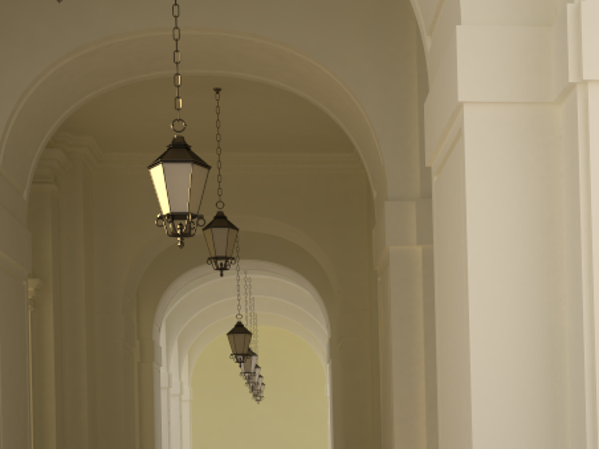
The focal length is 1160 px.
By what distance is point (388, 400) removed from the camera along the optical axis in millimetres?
11176

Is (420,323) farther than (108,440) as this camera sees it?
No

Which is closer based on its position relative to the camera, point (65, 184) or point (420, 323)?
point (420, 323)

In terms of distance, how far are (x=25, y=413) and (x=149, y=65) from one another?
372 cm

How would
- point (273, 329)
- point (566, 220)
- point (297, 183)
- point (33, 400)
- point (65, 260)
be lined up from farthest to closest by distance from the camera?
point (273, 329), point (297, 183), point (65, 260), point (33, 400), point (566, 220)

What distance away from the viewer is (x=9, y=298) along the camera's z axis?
37.6 feet

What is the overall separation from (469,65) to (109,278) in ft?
44.6

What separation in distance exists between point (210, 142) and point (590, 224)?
1335 cm

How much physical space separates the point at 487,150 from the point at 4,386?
6.15 m

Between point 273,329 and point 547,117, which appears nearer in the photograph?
point 547,117

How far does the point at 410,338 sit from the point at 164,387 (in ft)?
73.8

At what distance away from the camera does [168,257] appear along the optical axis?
2413 centimetres

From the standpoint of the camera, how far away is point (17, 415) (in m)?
11.5

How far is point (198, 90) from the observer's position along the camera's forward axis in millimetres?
16508

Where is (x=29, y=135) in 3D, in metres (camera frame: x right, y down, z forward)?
(-2.61, -0.82, 11.98)

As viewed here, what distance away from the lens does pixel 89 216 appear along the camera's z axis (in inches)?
759

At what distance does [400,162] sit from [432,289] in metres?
1.25

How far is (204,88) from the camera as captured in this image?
53.8 ft

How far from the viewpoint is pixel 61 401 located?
17845 millimetres

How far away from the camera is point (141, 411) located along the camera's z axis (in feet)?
77.2

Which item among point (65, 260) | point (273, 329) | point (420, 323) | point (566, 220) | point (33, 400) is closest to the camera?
point (566, 220)

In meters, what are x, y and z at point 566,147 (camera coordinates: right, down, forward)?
(1.47, -0.42, 6.47)

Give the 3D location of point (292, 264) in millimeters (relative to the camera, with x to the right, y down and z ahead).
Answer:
(-147, 821, 24142)
